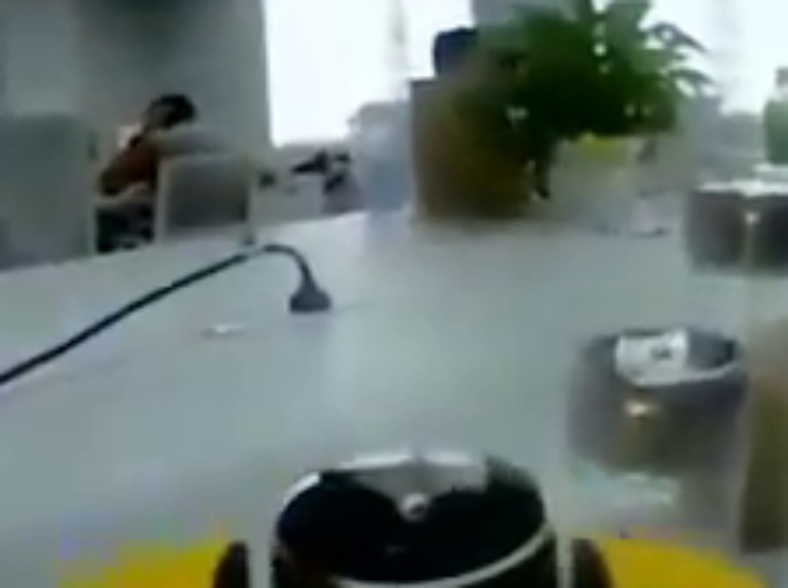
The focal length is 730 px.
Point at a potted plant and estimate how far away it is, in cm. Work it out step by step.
Pixel: (586, 82)
Endpoints: (500, 26), (646, 141)
Apparent size = √((646 - 500)² + (141 - 26)²) = 186 px
Physical size ≈ 29.9 cm
Depth = focal length · physical size / apparent size = 730 · 29.9 / 186 = 117.3 cm
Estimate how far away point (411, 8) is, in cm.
369.7
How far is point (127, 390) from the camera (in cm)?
42.9
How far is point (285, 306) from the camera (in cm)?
66.2
